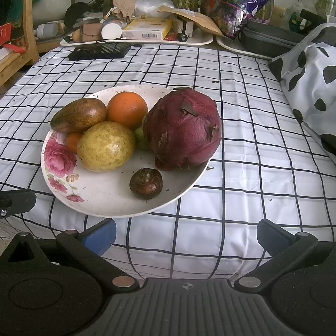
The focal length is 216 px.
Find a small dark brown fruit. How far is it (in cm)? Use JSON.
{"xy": [146, 183], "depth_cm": 20.3}
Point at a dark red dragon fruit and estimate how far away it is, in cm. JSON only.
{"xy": [183, 130], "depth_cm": 17.2}
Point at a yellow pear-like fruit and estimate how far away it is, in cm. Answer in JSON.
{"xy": [106, 147], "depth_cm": 19.5}
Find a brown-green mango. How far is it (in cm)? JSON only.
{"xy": [79, 114], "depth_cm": 20.7}
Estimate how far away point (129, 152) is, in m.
0.213
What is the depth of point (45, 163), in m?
0.202
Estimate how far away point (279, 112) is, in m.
0.334
